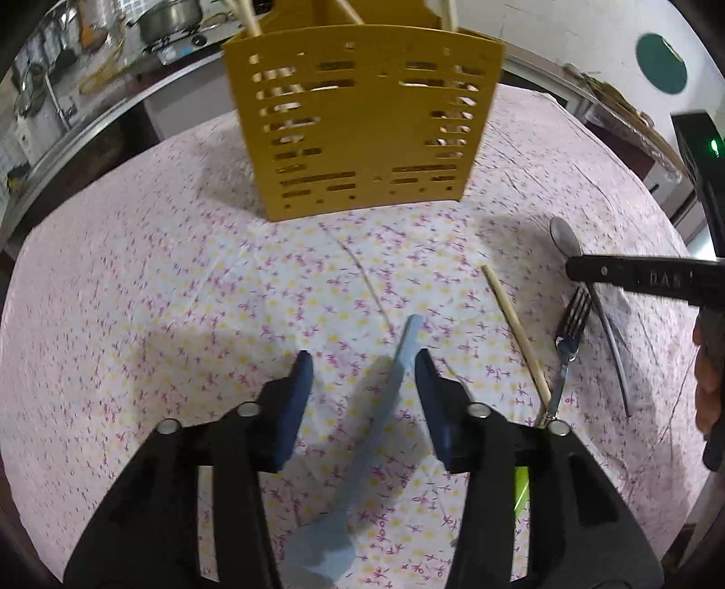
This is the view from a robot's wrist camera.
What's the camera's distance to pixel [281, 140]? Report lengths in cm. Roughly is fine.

14 cm.

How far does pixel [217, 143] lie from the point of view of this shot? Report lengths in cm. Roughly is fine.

24 cm.

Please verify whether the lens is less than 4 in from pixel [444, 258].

No.

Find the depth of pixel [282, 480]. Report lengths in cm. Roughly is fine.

11 cm.

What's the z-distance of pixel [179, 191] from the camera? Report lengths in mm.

203 mm.

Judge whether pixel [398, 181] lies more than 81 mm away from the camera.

Yes.

